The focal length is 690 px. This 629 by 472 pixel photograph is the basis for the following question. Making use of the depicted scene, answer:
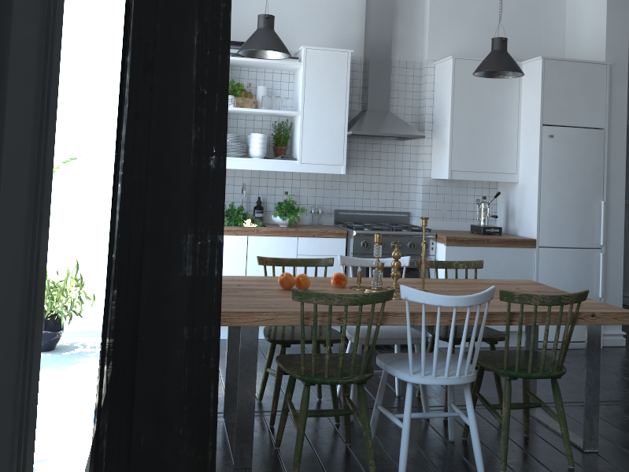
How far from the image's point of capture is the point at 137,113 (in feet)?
0.90

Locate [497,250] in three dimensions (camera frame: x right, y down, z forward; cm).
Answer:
(146, 11, 558)

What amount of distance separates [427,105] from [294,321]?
11.6 ft

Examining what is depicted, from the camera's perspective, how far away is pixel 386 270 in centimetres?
560

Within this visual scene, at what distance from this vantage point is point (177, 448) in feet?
1.21

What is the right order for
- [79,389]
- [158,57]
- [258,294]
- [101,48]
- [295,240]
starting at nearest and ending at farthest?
[158,57] → [79,389] → [101,48] → [258,294] → [295,240]

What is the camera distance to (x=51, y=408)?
160cm

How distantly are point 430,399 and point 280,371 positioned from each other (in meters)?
1.06

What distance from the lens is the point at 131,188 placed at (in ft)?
0.90

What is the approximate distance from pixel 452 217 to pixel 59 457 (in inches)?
205

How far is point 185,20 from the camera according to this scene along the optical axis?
0.35 meters

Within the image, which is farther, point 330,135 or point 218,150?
point 330,135

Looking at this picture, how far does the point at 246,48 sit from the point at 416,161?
223 centimetres

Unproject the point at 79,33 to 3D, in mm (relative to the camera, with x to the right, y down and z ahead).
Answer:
(-768, -656, 2204)

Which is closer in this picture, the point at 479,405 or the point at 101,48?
the point at 101,48

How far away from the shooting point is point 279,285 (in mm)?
3663

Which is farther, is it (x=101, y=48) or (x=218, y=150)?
(x=101, y=48)

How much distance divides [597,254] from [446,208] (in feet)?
4.27

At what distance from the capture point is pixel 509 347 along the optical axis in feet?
18.9

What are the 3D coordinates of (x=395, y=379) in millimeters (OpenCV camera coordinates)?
(489, 852, 4324)

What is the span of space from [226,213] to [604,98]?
327cm

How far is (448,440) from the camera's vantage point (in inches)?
145

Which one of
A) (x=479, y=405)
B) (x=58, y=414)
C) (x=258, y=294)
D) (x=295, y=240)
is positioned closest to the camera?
(x=58, y=414)
